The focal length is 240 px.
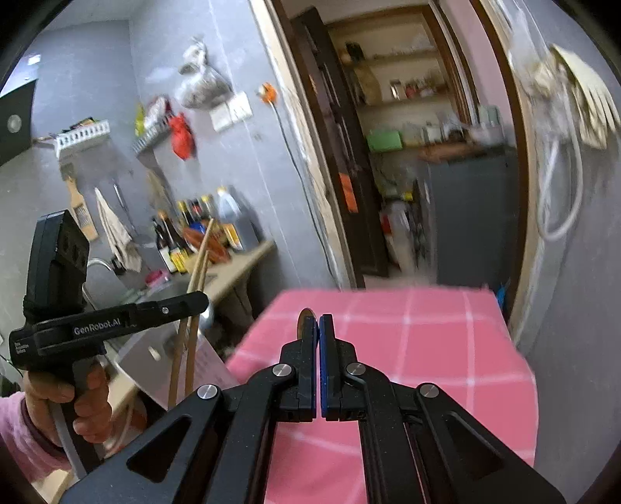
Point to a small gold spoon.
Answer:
(304, 312)

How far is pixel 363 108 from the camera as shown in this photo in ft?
5.33

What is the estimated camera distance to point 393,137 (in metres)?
1.50

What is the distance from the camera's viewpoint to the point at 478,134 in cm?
80.9

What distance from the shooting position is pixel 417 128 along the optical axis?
1.52m

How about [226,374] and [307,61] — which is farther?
[307,61]

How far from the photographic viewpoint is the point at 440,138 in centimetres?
142.6

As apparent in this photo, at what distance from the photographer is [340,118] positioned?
125.8cm

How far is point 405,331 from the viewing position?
1.100ft

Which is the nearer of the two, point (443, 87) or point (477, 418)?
point (477, 418)

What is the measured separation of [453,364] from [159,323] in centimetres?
33.1

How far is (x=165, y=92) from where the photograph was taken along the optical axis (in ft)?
2.27

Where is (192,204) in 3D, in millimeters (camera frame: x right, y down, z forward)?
(-499, -239, 891)

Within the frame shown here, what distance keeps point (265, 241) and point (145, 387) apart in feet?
2.40

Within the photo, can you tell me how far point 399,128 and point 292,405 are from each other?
2029mm

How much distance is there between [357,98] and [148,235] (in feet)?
5.57

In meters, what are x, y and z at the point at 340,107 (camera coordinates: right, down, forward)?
(0.171, -0.933, 1.224)

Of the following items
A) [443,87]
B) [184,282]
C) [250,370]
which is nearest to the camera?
[250,370]
